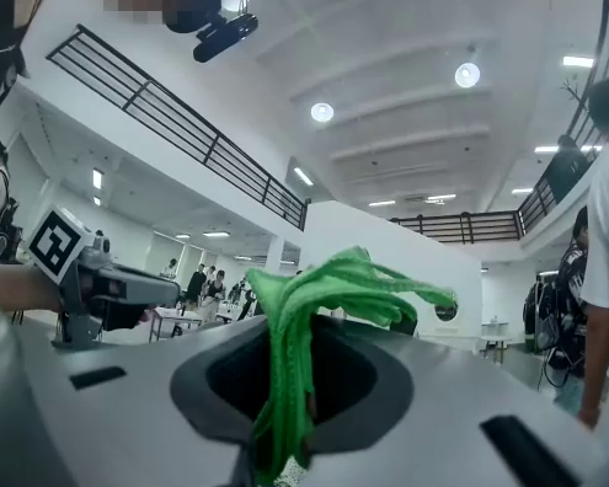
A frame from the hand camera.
Prompt: Looking at this photo, what's the depth of the surface at [348, 128]? Tell me briefly.
Response: Estimated at 5.1 meters.

Prompt: What is the distance between the surface at [361, 176] and the surface at [167, 151], measured point to point? Tell me briefly.
Response: 6.8 meters

Prompt: the depth at the surface at [438, 76]? Tell me briefly.
Response: 2.9 meters from the camera.

Prompt: Is the surface at [203, 169] less than 6 meters out from the lens? True or false?
Response: True

Prompt: Is it the surface at [167, 151] or the surface at [362, 116] that's closer to the camera? Tell me briefly.
Response: Looks like the surface at [167, 151].

Prompt: Which has the larger depth value, the surface at [361, 176] or the surface at [306, 108]? Tell me briefly.
Response: The more distant is the surface at [361, 176].

